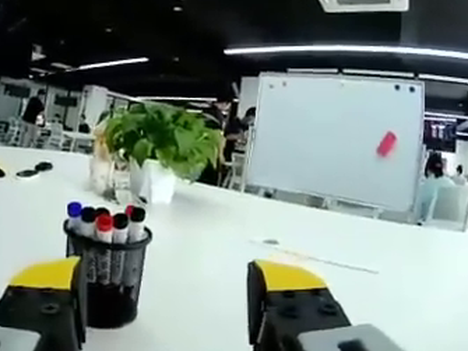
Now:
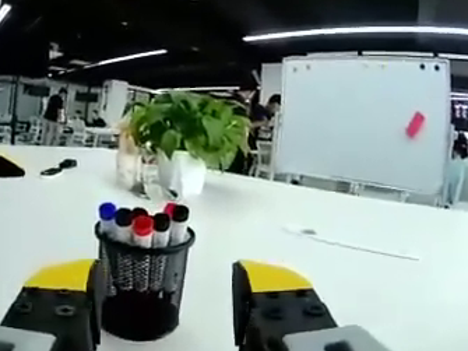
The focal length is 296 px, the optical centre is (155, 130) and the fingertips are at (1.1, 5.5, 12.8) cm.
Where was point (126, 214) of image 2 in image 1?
[90, 212]
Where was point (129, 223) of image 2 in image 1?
[93, 219]
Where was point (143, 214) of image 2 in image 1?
[106, 213]
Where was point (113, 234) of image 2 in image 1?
[79, 229]
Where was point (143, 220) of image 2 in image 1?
[105, 218]
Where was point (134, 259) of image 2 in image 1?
[97, 253]
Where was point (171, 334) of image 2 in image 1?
[130, 325]
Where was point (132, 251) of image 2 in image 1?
[95, 245]
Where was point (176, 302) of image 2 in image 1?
[135, 296]
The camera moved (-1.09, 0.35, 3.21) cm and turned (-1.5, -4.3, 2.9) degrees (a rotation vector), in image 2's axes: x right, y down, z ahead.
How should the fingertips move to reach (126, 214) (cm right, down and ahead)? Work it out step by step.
Match in image 1: (90, 212)
Lens distortion: small
Corrected for the turn = (90, 212) rotated by (1.5, 4.3, -2.9) degrees = (117, 205)
Disparity in x = 117 - 126 = -9 px, too small to triangulate
Depth by eye ≈ 21.5 cm
Right of the camera ≈ -2.2 cm
Down from the camera ≈ 6.3 cm
Offset = (right, down, depth) - fingertips = (-2.2, 6.3, 21.5) - (1.1, 5.5, 12.8) = (-3.3, 0.8, 8.7) cm
Between the fingers? no
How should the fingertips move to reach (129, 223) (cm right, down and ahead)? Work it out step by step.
Match in image 1: (93, 219)
Lens distortion: too large to triangulate
Depth by eye ≈ 21.2 cm
Right of the camera ≈ -2.0 cm
Down from the camera ≈ 6.9 cm
Offset = (right, down, depth) - fingertips = (-2.0, 6.9, 21.2) - (1.1, 5.5, 12.8) = (-3.1, 1.4, 8.4) cm
Between the fingers? no
